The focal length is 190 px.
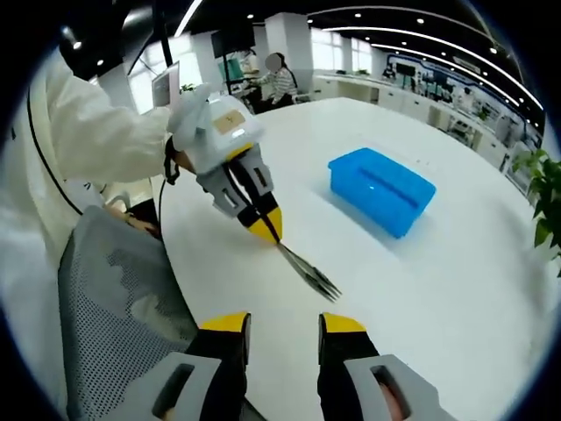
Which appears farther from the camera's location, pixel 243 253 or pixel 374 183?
pixel 374 183

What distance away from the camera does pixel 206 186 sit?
0.192 m

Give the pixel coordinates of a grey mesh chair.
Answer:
(114, 290)

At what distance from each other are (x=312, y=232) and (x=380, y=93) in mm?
2777

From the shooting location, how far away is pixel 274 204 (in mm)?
235

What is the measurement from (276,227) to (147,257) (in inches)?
8.56

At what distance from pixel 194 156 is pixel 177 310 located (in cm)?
20.8

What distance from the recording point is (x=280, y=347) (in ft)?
0.556

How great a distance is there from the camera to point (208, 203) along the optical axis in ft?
1.117

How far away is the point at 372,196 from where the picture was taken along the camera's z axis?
0.806 feet

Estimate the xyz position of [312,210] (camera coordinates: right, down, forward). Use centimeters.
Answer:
(4.8, -2.0, 29.8)

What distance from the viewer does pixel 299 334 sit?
0.583 ft

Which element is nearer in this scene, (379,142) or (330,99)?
(379,142)

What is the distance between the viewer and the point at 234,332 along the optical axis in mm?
76

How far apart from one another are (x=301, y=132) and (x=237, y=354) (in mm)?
579

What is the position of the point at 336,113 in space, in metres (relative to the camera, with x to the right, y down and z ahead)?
(0.227, -0.467, 0.668)

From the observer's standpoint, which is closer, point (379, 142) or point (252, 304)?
point (252, 304)

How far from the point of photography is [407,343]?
146 millimetres
